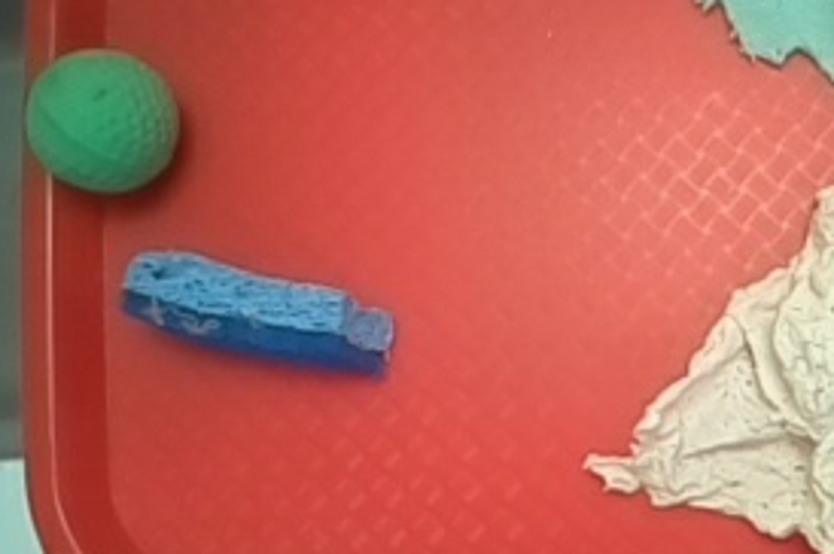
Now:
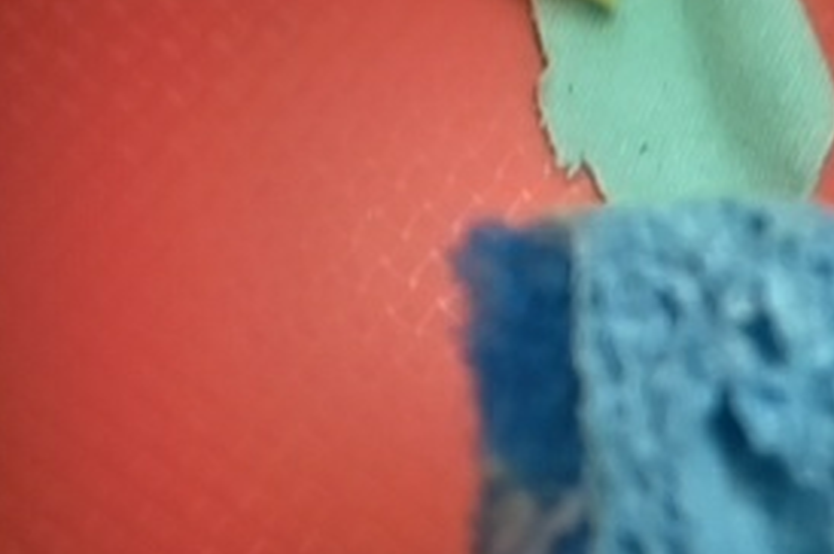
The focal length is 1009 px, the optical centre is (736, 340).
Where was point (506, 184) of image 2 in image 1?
[656, 15]
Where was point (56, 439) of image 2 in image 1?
[313, 193]
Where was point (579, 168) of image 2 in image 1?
[714, 3]
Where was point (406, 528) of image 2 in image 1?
[561, 278]
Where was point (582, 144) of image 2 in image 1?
out of view
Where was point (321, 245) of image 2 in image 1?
[514, 58]
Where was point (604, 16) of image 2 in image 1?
out of view
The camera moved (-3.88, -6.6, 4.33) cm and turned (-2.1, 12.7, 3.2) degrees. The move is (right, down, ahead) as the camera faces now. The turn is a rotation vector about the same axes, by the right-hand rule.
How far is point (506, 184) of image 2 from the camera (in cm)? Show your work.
In image 1: (656, 15)
Lens distortion: small
With the camera's turn undone = (656, 15) rotated by (2.1, -12.7, -3.2) degrees = (400, -31)
Disparity in y = -31 − 184 = -215 px
Pixels from centre = -31 − 340 = -371 px
Depth = (focal length × move down − pixels from centre × move ahead) ÷ disparity = (1009 × (-6.6) − (-371) × 4.33) ÷ (-215) = (-6659.4 − (-1606.43)) ÷ (-215) = -5052.97 ÷ (-215) = 23.5 cm
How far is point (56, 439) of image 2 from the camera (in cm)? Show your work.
In image 1: (313, 193)
Lens distortion: too large to triangulate
Depth by eye ≈ 21.1 cm
